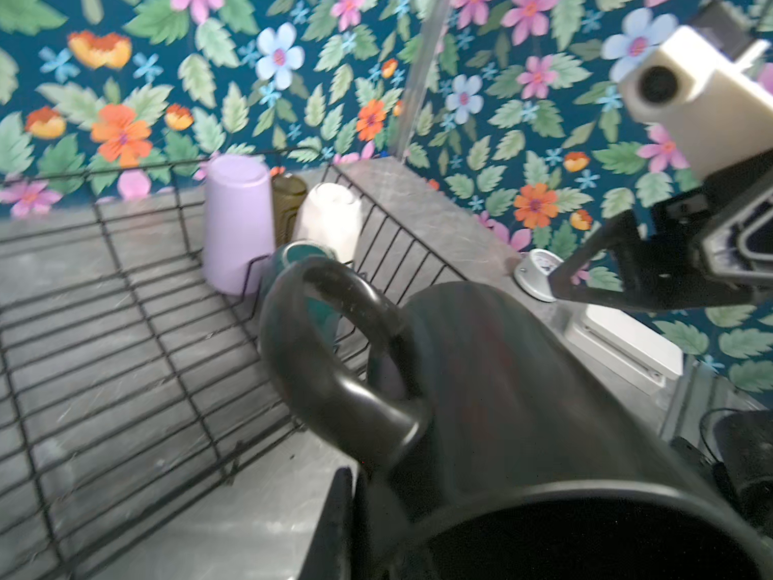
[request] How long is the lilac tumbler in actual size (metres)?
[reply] 0.144
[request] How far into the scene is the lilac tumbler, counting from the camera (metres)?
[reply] 0.348
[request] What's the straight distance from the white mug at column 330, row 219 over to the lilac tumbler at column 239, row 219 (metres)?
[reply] 0.094
